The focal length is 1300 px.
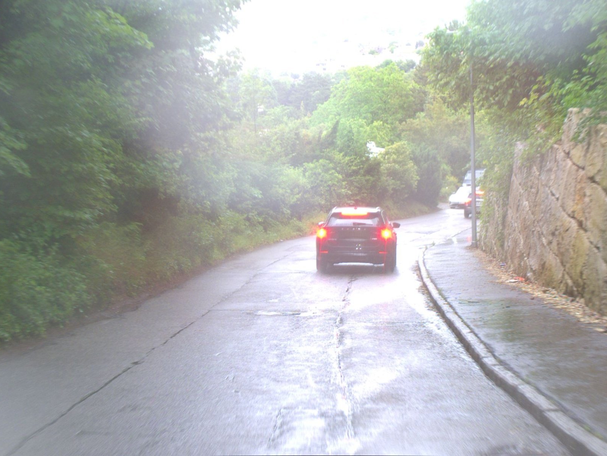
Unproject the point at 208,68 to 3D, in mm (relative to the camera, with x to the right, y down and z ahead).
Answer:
(-1997, -3312, 27205)

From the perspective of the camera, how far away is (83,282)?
17.1 meters

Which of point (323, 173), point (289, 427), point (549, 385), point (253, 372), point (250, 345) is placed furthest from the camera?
point (323, 173)

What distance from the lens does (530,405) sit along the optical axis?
9.99 m

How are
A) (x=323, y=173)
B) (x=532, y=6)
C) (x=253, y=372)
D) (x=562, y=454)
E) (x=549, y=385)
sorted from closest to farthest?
(x=562, y=454), (x=549, y=385), (x=253, y=372), (x=532, y=6), (x=323, y=173)

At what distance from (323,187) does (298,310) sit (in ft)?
125

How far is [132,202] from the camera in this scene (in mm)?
23442

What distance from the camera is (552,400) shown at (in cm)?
955

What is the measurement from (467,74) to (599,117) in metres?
19.7

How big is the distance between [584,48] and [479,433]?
16.0m

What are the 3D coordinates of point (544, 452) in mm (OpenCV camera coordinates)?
(1524, 1404, 8195)

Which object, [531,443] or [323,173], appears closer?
[531,443]

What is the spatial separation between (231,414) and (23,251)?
586cm

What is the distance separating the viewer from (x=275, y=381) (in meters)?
11.6

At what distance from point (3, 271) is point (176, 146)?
1187cm

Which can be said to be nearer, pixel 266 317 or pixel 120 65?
pixel 266 317

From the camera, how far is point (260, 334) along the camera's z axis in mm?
15384

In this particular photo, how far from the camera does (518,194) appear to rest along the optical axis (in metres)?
27.7

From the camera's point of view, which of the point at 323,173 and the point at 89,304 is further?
the point at 323,173

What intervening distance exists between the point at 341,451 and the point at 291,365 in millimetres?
4408

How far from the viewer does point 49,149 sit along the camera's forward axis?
17.5m

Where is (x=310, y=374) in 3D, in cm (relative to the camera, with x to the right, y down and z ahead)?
(6, 134, 1194)

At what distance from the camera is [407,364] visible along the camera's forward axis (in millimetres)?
12598
